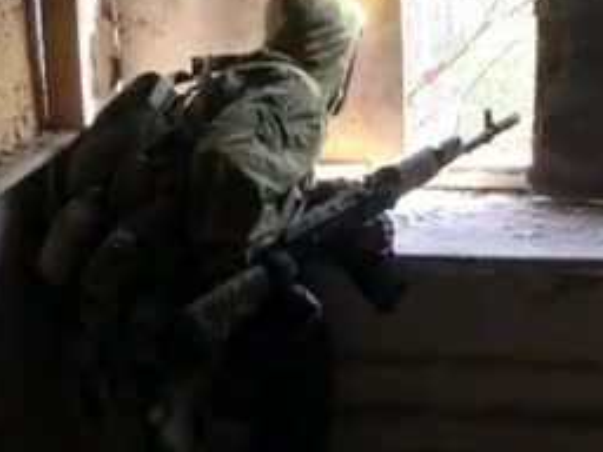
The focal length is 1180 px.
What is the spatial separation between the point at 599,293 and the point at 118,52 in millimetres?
1129

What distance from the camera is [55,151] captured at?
6.65 ft

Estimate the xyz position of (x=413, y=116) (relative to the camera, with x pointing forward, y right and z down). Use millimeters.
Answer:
(2723, 260, -254)

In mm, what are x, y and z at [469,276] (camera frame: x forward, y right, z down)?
(2126, 306, 92)

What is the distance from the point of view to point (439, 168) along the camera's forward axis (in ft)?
6.97

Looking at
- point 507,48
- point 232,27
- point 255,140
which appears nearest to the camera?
point 255,140

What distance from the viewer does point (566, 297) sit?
2111mm

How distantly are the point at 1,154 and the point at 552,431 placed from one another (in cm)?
111

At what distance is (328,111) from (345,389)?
53 centimetres

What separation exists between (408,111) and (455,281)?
62 centimetres

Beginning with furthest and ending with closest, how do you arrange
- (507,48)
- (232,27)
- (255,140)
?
(507,48)
(232,27)
(255,140)

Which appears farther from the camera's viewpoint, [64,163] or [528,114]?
[528,114]

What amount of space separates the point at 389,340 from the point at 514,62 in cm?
115

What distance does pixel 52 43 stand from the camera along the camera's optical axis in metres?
2.11

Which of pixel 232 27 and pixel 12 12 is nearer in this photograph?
pixel 12 12

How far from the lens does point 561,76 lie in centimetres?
232

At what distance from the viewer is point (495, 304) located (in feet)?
7.02

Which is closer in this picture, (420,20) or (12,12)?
(12,12)

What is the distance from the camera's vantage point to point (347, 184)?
210 cm

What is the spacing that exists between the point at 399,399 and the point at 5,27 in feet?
3.20

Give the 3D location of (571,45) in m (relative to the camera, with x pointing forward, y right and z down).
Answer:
(2.31, 0.53, -0.36)

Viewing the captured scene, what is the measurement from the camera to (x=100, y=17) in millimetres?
2427

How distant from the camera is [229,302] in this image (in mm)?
1867
